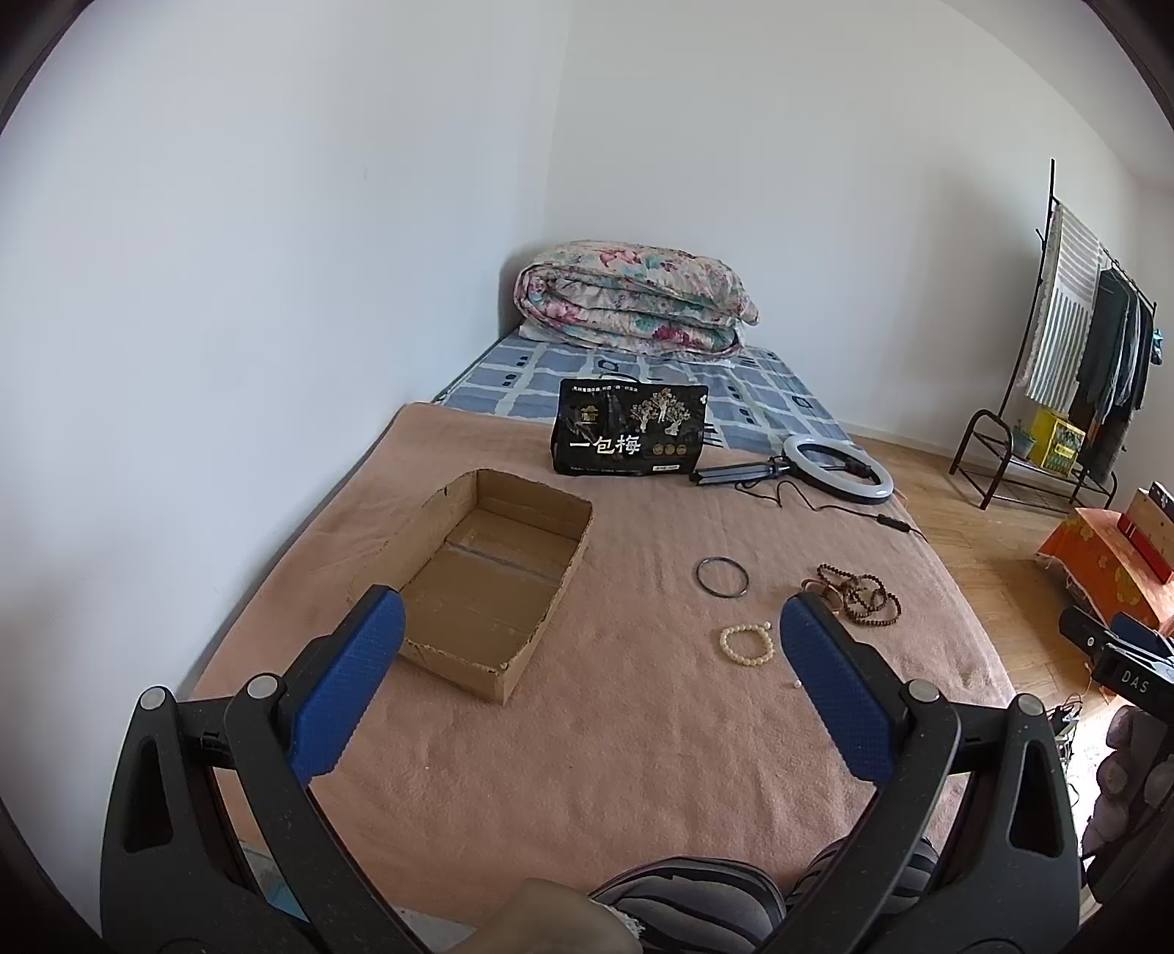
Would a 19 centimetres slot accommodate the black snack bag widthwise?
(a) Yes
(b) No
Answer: a
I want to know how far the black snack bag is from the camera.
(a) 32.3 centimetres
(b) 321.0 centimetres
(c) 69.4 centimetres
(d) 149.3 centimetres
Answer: c
